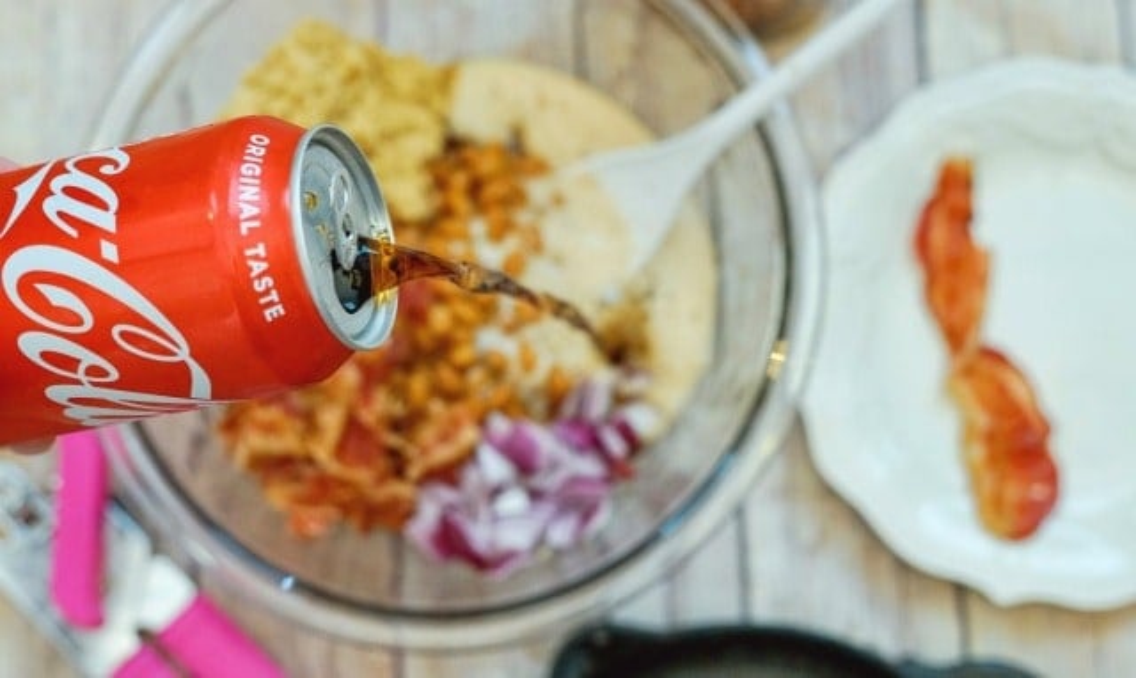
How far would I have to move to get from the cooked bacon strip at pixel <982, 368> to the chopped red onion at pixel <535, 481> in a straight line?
Straight line: 18.0 centimetres.
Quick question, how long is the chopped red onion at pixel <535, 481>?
10.1 centimetres.
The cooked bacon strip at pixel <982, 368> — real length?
About 14.6 centimetres.
